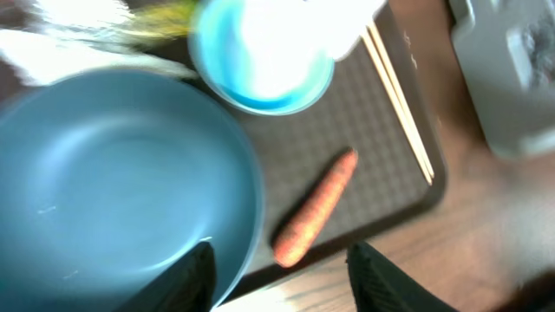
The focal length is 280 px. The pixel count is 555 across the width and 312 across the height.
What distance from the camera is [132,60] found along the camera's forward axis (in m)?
0.244

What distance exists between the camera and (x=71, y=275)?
0.224 m

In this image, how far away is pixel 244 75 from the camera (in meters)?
0.233

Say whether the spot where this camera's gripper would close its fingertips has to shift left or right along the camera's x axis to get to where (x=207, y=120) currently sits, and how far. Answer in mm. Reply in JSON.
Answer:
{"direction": "left", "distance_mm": 61}

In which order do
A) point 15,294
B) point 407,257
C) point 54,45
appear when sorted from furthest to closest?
point 407,257 > point 54,45 > point 15,294

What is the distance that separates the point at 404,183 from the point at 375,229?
62 mm

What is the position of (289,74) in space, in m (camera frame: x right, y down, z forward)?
(0.008, -0.067, 0.230)

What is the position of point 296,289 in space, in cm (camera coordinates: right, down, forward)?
(1.6, 12.8, 27.0)

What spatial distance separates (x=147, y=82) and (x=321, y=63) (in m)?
0.149

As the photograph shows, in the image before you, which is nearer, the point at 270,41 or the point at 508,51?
the point at 270,41

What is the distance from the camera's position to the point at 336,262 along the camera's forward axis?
284mm

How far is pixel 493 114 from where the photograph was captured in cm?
33.8

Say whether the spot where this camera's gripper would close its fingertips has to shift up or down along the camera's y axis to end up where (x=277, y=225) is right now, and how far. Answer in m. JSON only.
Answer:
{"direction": "down", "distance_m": 0.032}

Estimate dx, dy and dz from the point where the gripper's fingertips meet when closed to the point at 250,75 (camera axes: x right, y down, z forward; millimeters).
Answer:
(-23, -100, 135)

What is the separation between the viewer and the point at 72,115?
0.727ft

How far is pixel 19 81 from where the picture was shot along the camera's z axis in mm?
232

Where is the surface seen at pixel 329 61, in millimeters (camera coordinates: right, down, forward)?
(45, -87, 256)

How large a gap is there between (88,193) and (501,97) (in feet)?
1.448

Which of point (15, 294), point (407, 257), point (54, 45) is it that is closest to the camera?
point (15, 294)

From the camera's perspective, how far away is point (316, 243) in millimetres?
278

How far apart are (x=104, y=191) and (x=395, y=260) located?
291 mm

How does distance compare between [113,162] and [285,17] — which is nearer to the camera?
[285,17]

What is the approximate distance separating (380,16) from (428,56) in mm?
80

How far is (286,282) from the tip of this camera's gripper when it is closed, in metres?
0.193

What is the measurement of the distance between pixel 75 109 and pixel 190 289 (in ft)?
0.707

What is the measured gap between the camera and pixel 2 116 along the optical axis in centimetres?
19.4

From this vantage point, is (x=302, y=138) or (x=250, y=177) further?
(x=302, y=138)
